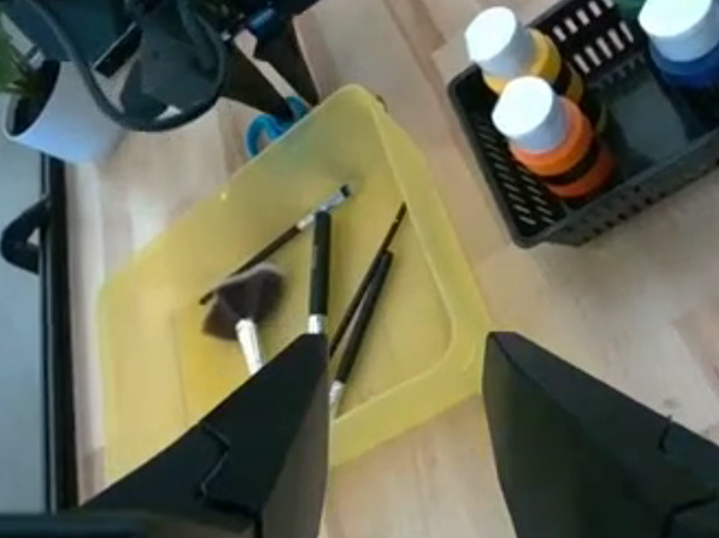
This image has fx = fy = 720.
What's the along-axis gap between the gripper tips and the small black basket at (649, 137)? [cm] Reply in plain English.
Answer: Moving straight along its axis, the tool tip reaches the level of the small black basket at (649, 137) after 26.0cm.
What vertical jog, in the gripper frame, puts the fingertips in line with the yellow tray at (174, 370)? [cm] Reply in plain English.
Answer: The gripper's vertical error to the yellow tray at (174, 370), expressed in its own frame, is 21.9cm down.
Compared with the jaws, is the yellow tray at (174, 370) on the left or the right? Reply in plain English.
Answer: Relative to the end effector, the yellow tray at (174, 370) falls on the left.
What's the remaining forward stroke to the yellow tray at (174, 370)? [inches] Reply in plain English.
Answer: Counting only the direction the gripper points, the yellow tray at (174, 370) is ahead of the jaw tips by 14.4in.
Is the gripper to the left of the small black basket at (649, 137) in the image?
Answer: yes
